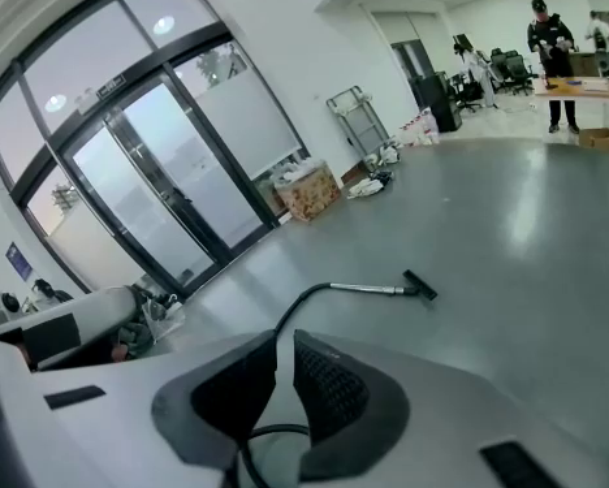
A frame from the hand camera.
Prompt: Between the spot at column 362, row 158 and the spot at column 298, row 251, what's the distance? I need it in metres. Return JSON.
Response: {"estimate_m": 1.580}

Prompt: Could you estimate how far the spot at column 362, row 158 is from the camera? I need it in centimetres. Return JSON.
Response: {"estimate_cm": 240.7}

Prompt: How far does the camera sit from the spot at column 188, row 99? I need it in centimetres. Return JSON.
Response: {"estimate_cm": 157.9}

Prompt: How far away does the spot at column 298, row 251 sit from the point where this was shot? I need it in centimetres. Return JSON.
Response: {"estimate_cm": 176.3}

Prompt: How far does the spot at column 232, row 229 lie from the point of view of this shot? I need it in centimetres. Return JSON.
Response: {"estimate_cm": 224.3}

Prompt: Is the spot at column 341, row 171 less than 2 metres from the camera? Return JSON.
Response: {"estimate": false}

